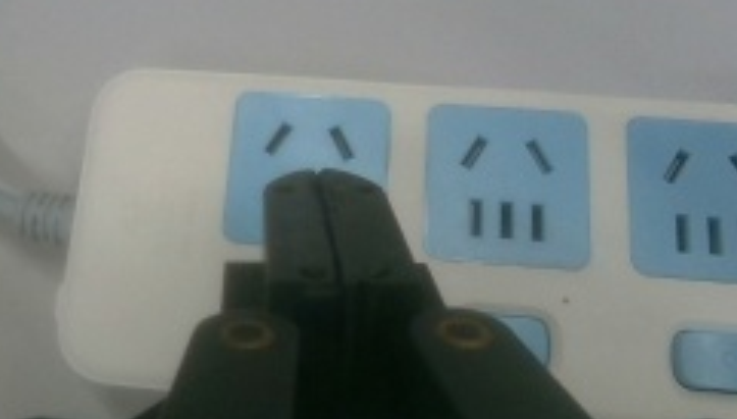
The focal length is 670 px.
(1) Out of the point at <288, 389> and the power strip at <588, 319>, which one is the farther away? Format: JSON
Solution: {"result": "power strip at <588, 319>"}
(2) the camera and the point at <457, 68> less than 90 mm apart? Format: JSON
Solution: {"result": false}
(3) the depth at the point at <96, 264> (mm)? No need to be exact. Format: JSON
Solution: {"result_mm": 135}
(4) From where this photo was taken, how far away is the point at <313, 230> (mm)? No need to be exact. Format: JSON
Solution: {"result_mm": 92}
(5) Based on this photo, what's the distance between the power strip at <588, 319> and the point at <96, 264> (mm)? No need to be exact. Format: JSON
Solution: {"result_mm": 102}
(6) What is the distance between the camera and the point at <13, 359> (mm)? No need to be exact. Format: JSON
Solution: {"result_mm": 157}
(7) Which is the far one, the point at <524, 41> or the point at <218, 163>? Format: JSON
Solution: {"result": "point at <524, 41>"}
